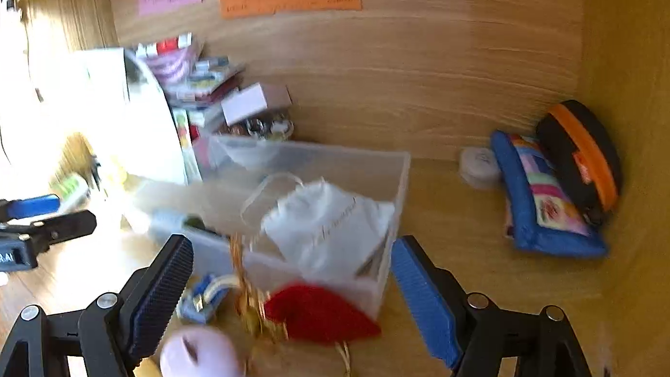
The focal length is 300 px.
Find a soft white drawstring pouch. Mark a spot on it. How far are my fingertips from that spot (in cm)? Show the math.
Where the fingertips would meet: at (293, 246), depth ≈ 12.9 cm
Soft white drawstring pouch: at (323, 229), depth ≈ 24.7 cm
Ahead = object depth - fingertip depth = 24.7 - 12.9 = 11.8 cm
Right of the fingertips ≈ 2.6 cm
Down from the fingertips ≈ 1.8 cm
Total distance = √(ahead² + right² + down²) = √(11.8² + 2.6² + 1.8²) = 12.2 cm
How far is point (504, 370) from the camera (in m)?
0.14
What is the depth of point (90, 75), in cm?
36.4
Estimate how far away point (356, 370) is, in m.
0.18
